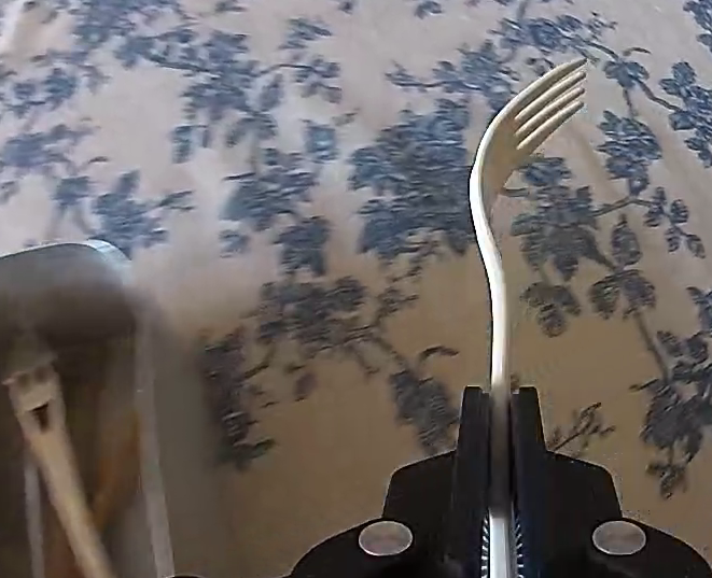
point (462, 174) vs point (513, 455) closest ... point (513, 455)
